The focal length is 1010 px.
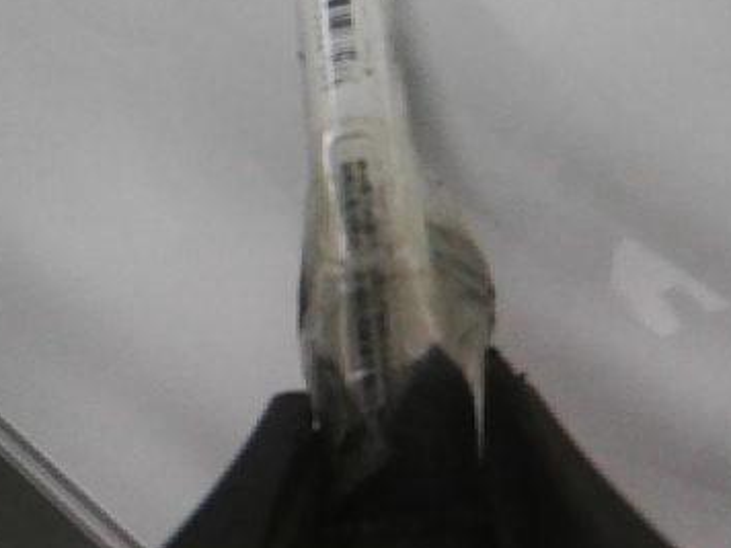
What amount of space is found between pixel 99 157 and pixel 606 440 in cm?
14.3

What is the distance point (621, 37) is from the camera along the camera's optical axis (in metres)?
0.163

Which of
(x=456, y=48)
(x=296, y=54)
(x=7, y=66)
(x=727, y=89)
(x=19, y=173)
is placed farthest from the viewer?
(x=19, y=173)

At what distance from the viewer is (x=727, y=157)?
0.534 ft

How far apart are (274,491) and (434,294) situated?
46mm

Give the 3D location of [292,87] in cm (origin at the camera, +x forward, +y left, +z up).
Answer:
(21.0, 1.5, 3.9)

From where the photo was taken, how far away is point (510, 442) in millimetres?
108

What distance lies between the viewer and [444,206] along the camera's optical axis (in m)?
0.164

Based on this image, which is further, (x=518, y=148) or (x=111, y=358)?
(x=111, y=358)

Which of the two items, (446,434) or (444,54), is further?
(444,54)

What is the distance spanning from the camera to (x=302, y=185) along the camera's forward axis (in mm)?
223

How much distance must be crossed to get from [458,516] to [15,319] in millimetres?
268

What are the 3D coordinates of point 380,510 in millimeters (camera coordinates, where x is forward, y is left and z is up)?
(88, -1, -20)

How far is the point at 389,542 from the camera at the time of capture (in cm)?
8.4

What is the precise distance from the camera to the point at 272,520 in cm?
9.0

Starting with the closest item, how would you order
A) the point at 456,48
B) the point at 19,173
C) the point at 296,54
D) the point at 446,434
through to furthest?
the point at 446,434 → the point at 456,48 → the point at 296,54 → the point at 19,173

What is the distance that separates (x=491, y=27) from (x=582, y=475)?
10.2 centimetres

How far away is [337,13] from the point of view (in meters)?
0.150

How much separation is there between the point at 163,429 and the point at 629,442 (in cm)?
15.3

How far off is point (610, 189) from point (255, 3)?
0.269ft

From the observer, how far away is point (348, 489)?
9.6 cm

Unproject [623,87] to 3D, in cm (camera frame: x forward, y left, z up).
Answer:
(16.7, -4.3, 3.1)

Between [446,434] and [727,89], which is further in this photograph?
[727,89]
